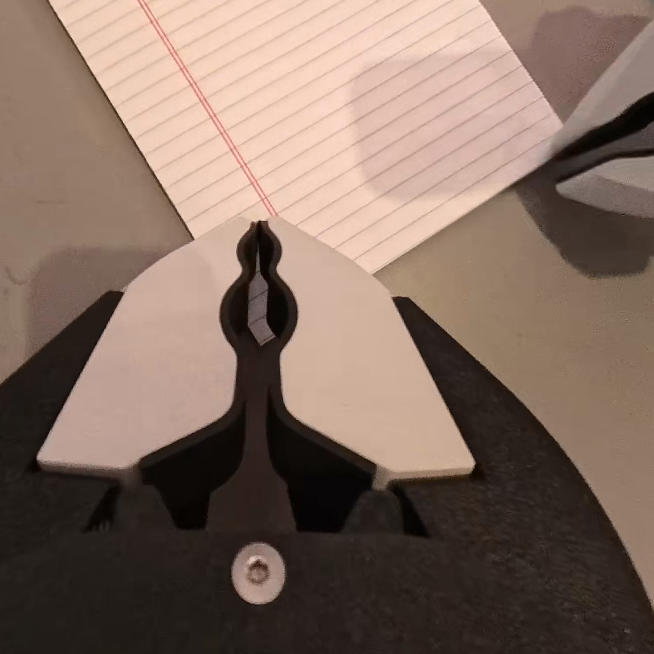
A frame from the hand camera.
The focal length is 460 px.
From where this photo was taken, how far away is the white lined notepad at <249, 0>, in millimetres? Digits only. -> 139
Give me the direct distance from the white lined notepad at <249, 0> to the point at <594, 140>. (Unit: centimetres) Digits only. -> 11.9
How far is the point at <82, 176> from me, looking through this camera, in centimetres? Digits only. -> 13.4
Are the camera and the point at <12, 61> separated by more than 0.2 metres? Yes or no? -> no
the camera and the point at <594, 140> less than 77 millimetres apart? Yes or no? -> no
